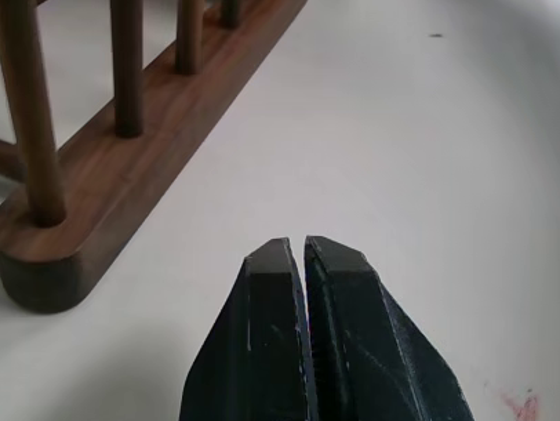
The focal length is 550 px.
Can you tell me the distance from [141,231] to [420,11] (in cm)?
21.3

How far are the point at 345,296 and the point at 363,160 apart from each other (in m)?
0.119

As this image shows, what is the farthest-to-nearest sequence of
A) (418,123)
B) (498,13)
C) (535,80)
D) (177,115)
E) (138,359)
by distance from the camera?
(498,13)
(535,80)
(418,123)
(177,115)
(138,359)

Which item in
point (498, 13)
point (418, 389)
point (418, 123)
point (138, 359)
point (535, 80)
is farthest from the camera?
point (498, 13)

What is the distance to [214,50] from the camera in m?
0.191

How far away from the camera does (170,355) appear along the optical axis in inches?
4.97

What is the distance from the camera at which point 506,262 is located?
169 mm

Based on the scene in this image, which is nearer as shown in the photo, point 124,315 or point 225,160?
point 124,315

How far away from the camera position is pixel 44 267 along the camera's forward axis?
117 millimetres

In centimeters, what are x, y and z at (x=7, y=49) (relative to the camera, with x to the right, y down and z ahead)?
(-4.9, -2.9, 9.4)

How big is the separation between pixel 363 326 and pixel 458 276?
97mm

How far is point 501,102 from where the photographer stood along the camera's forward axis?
0.239m

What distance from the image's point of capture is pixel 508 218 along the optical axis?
0.604ft

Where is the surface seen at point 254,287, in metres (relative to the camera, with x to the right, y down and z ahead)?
(-0.004, 0.011, 0.077)

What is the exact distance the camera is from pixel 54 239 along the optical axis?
12.0 centimetres

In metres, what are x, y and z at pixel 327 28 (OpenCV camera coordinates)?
(0.022, -0.087, 0.260)

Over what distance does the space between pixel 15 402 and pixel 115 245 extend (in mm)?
44

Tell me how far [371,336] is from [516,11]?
1.004 feet

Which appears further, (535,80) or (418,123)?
(535,80)

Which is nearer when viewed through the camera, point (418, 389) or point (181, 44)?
point (418, 389)

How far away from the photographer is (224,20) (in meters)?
0.205

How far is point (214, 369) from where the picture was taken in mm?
67

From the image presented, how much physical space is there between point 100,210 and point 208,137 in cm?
6.6
